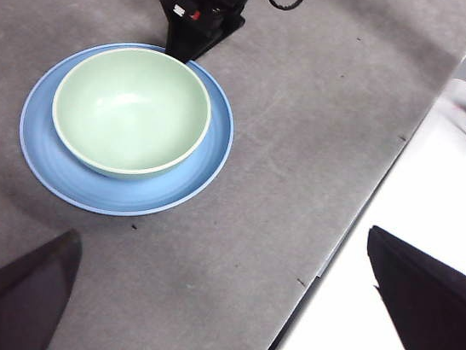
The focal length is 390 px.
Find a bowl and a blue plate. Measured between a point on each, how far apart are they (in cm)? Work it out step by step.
Bowl: pixel (131, 107), depth ≈ 40.6 cm
Blue plate: pixel (84, 188), depth ≈ 35.5 cm
Difference in the image plane ≈ 8.5 cm
Depth difference = 40.6 - 35.5 = 5.1 cm
Distance = √(difference in the image plane² + depth difference²) = √(8.5² + 5.1²) = 9.9 cm
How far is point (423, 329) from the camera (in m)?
0.092
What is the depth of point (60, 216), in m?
0.345
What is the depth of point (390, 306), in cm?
10.7
